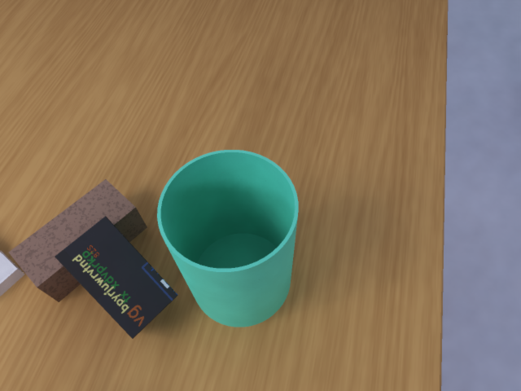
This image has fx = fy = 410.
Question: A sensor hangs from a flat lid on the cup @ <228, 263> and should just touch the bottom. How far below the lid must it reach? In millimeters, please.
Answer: 119

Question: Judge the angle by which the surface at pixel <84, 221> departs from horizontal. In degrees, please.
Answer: 0

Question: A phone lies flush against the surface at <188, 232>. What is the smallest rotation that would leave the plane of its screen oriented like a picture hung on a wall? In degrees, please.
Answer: 0

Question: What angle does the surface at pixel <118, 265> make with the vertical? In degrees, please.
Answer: 59

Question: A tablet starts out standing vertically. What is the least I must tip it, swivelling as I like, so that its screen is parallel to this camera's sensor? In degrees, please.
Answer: 58

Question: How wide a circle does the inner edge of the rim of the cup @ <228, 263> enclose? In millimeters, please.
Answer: 81

